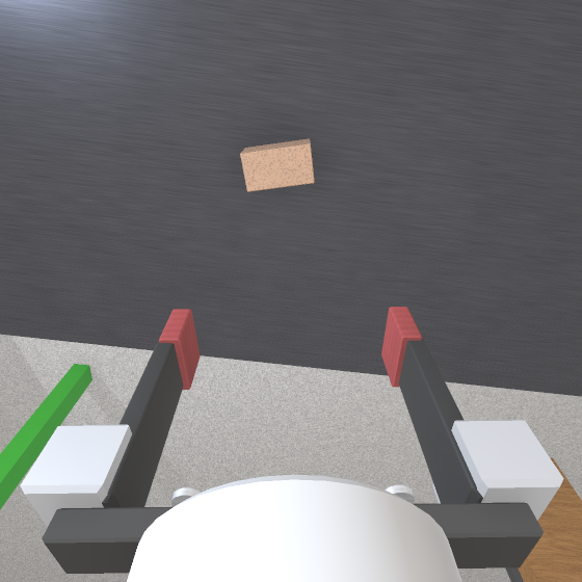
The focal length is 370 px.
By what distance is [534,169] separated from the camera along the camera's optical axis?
0.371 meters

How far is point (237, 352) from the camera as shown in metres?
0.493

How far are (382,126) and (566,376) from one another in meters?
0.425

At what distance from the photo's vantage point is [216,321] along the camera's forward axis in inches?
18.48

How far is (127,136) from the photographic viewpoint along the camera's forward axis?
36.4 cm

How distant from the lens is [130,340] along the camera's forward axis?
1.597 ft

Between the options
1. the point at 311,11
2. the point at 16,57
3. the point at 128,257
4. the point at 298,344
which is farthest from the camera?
the point at 298,344

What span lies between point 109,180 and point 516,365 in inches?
21.63

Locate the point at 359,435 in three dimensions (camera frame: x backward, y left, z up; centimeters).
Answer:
(-194.1, -36.0, -76.7)

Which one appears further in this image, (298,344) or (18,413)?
(18,413)

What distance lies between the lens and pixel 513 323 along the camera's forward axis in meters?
0.461

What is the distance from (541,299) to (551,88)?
9.17 inches

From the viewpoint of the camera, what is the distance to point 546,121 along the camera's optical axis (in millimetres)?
350

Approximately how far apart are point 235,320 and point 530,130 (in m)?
0.376

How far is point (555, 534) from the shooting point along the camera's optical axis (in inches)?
63.73

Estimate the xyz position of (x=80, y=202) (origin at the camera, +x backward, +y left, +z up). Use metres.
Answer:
(-0.397, 0.228, 0.096)

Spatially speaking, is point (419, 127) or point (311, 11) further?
point (419, 127)

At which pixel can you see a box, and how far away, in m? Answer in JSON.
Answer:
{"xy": [278, 165], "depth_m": 0.337}
